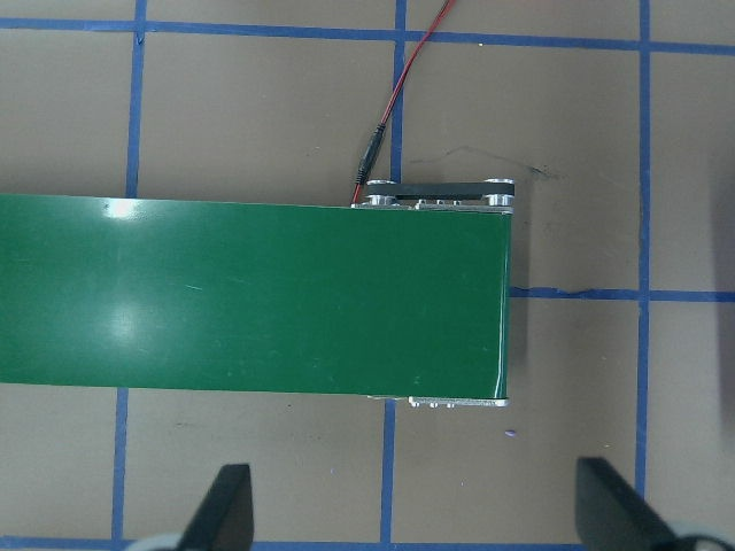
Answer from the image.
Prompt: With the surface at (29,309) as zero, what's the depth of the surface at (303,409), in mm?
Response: 76 mm.

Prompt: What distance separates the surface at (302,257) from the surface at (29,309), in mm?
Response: 218 mm.

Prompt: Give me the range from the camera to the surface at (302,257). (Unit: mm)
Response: 424 mm.

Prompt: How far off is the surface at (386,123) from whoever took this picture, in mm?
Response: 500 mm.

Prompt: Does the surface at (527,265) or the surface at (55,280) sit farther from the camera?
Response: The surface at (527,265).

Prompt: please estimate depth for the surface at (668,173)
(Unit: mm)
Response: 510 mm.

